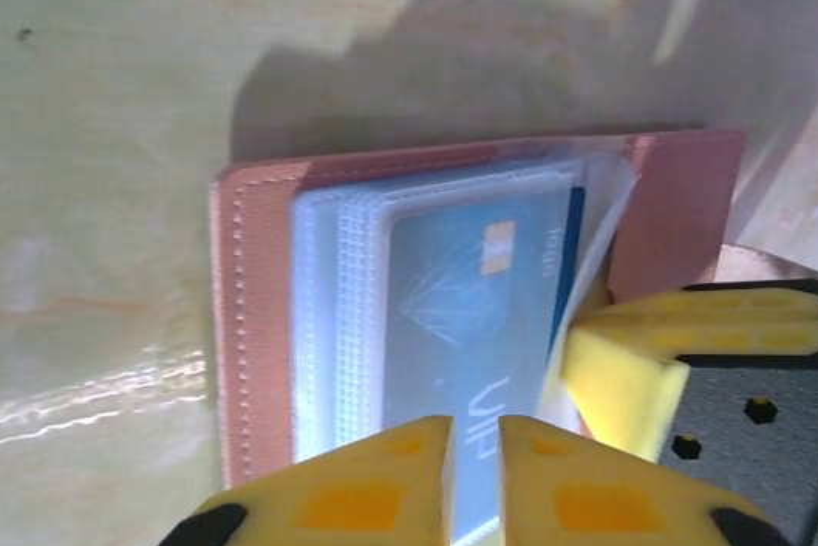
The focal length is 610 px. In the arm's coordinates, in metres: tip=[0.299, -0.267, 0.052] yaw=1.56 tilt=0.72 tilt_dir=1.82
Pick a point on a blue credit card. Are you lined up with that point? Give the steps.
Blue credit card: pixel (480, 271)
Going straight down, the gripper lands at: (387, 340)
Error right in the picture ≈ 0.022 m
Error up in the picture ≈ 0.008 m
Picture right, in the arm's axes = (cos(yaw), sin(yaw)) = (cos(1.56), sin(1.56)) = (0.011, 1.000)
Picture up, in the arm's axes = (-sin(yaw), cos(yaw)) = (-1.000, 0.011)
Move = error right × picture right + error up × picture up = 0.022 × (0.011, 1.000) + 0.008 × (-1.000, 0.011) = (-0.008, 0.022) m
New position = tip + move = (0.299, -0.267) + (-0.008, 0.022) = (0.291, -0.245) m
Distance to move = √((-0.008)² + 0.022²) = 0.023 m
Lined up (within 0.02 m)? 0.023 ≥ 0.02, so no
